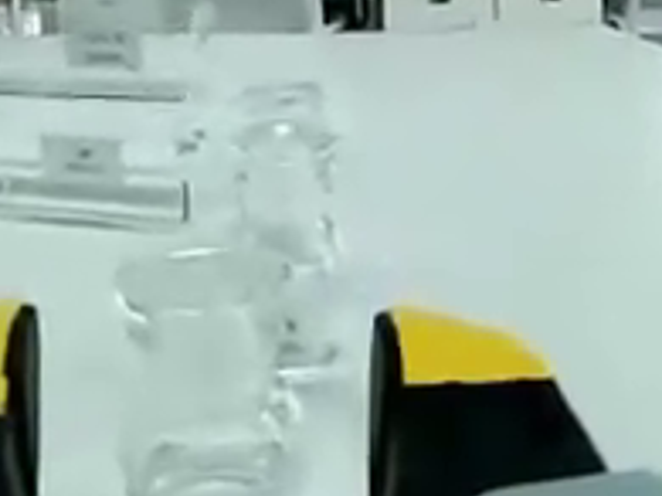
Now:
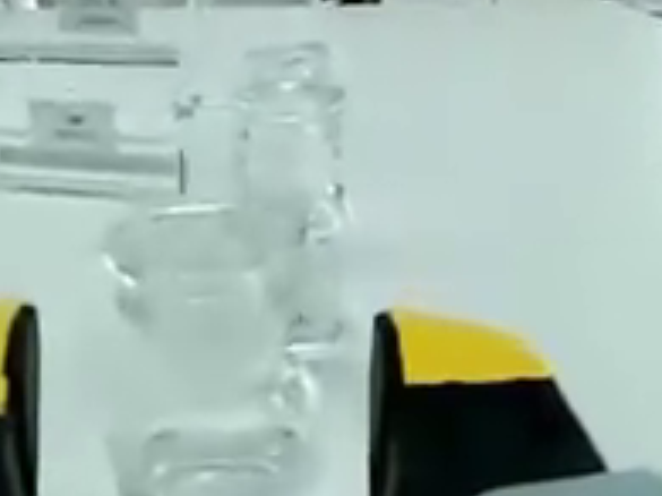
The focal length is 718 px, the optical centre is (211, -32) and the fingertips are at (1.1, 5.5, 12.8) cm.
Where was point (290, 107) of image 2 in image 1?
[284, 152]
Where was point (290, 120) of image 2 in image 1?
[284, 165]
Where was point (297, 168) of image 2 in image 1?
[290, 204]
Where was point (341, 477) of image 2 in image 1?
[327, 483]
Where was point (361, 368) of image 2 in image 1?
[358, 373]
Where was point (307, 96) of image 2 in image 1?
[300, 143]
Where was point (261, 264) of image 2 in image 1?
[251, 301]
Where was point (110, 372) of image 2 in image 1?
[119, 394]
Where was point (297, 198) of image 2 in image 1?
[290, 232]
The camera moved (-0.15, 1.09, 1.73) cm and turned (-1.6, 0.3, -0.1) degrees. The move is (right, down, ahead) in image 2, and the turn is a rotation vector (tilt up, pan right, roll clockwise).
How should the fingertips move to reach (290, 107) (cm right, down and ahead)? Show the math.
Same point in image 1: (284, 152)
Lens distortion: too large to triangulate
Depth by eye ≈ 22.9 cm
Right of the camera = (x − centre x) × depth / focal length = (290 − 211) × 22.9 / 718 = 2.5 cm
Down from the camera = (y − centre y) × depth / focal length = (107 − (-32)) × 22.9 / 718 = 4.4 cm
From the fingertips = (right, down, depth) − fingertips = (2.5, 4.4, 22.9) − (1.1, 5.5, 12.8) = (1.4, -1.1, 10.1) cm
Would the fingertips close on that exact spot? no
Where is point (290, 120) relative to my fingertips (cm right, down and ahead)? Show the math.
Same point in image 1: (284, 165)
Lens distortion: too large to triangulate
Depth by eye ≈ 22.8 cm
Right of the camera = (x − centre x) × depth / focal length = (290 − 211) × 22.8 / 718 = 2.5 cm
Down from the camera = (y − centre y) × depth / focal length = (120 − (-32)) × 22.8 / 718 = 4.8 cm
From the fingertips = (right, down, depth) − fingertips = (2.5, 4.8, 22.8) − (1.1, 5.5, 12.8) = (1.4, -0.7, 10.0) cm
Would the fingertips close on that exact spot? no
